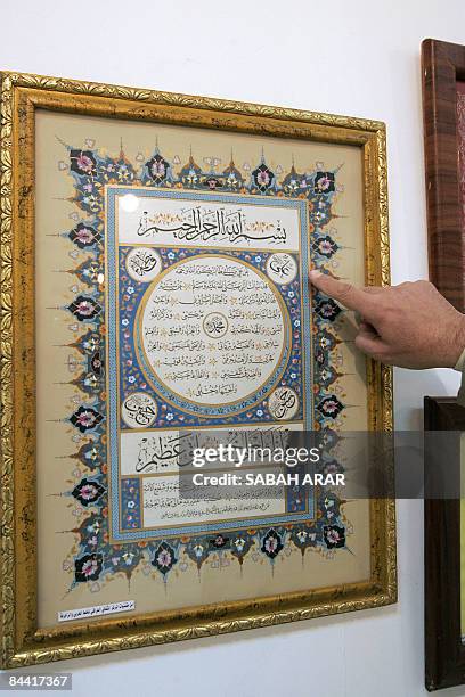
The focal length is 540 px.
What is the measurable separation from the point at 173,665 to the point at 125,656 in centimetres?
7

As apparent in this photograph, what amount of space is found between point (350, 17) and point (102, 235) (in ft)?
1.73

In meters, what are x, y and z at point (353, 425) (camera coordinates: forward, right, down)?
(0.80, 0.18, 0.11)

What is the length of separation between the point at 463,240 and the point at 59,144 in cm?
61

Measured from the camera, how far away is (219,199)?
0.75m

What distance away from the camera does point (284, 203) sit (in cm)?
77

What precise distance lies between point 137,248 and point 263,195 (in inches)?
7.8

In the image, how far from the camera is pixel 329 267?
79 cm

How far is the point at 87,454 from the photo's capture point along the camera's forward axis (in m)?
0.69

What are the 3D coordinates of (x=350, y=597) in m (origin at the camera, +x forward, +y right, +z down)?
(0.78, 0.17, 0.36)

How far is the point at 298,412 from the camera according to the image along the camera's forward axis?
2.53 ft

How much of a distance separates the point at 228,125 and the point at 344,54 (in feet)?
0.80

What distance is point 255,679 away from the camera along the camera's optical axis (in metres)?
0.75

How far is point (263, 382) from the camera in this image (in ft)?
2.48

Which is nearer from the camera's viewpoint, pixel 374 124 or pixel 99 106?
pixel 99 106

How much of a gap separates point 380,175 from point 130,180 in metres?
0.37

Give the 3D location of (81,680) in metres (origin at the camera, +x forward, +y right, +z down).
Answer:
(0.69, -0.19, 0.42)

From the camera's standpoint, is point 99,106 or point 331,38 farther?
point 331,38

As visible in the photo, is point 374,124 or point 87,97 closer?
point 87,97

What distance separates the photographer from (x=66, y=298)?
26.9 inches

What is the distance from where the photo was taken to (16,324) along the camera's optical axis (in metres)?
0.66
